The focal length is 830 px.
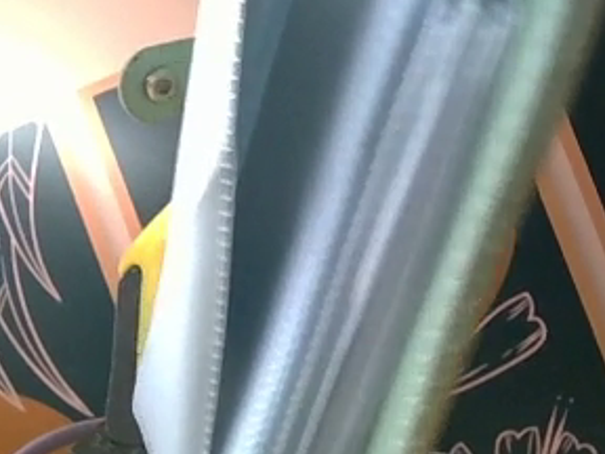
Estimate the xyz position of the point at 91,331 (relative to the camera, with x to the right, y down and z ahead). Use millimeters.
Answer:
(-170, 85, 680)

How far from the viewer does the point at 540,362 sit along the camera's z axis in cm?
63.9

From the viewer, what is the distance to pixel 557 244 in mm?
645

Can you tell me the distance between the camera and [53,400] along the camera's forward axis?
2.228 ft

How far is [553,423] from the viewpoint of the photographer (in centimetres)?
63.5

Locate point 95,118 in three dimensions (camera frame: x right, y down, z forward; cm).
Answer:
(-16.6, -8.6, 69.0)

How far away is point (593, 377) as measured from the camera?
63.4 centimetres

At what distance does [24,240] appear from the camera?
27.18 inches

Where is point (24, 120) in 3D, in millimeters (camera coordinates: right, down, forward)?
(-225, -85, 696)

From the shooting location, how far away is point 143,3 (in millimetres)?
690

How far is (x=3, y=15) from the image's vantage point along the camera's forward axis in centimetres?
70.2

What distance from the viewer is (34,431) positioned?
0.679 metres
